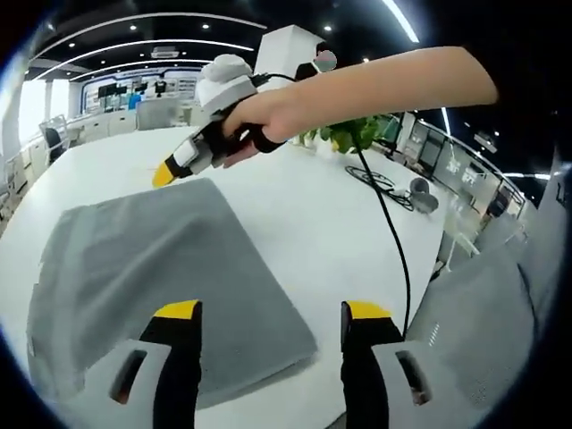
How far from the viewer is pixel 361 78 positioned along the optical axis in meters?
0.121

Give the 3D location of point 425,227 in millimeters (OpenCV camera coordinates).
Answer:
(457, 29, 462)

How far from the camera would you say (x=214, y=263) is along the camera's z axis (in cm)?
22.2

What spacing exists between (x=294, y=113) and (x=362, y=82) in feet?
0.236

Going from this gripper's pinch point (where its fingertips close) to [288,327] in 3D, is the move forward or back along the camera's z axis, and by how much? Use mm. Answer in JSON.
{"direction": "forward", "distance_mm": 49}

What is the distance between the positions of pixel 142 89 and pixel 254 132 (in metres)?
6.411

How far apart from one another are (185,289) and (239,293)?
62 millimetres

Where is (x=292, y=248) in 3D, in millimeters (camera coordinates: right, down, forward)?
(19, 45, 275)

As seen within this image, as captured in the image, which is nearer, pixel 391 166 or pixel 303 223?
pixel 303 223

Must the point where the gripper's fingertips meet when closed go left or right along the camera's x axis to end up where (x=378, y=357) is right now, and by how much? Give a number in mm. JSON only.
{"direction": "right", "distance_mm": 40}

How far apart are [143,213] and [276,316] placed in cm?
26.5

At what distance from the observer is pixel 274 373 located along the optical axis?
0.129 m

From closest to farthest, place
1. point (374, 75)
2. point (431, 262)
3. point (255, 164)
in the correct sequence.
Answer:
point (374, 75) < point (431, 262) < point (255, 164)

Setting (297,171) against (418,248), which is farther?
(297,171)

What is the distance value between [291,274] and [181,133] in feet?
2.696

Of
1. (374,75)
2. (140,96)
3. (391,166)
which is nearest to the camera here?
(374,75)

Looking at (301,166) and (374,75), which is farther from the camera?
(301,166)

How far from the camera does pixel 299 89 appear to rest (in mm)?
148

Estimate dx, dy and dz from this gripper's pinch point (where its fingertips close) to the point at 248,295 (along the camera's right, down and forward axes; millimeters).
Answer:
(-32, 35, 72)

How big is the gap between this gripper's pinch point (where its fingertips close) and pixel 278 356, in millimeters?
82

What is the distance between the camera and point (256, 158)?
576 millimetres

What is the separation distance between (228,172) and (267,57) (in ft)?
12.682

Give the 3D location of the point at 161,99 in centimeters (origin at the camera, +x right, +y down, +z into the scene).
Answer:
(-148.4, -148.8, 168.7)

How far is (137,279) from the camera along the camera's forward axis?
168mm

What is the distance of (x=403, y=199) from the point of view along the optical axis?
1.920 feet

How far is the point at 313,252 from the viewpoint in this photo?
0.910 ft

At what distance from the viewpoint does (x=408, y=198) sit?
60.7 centimetres
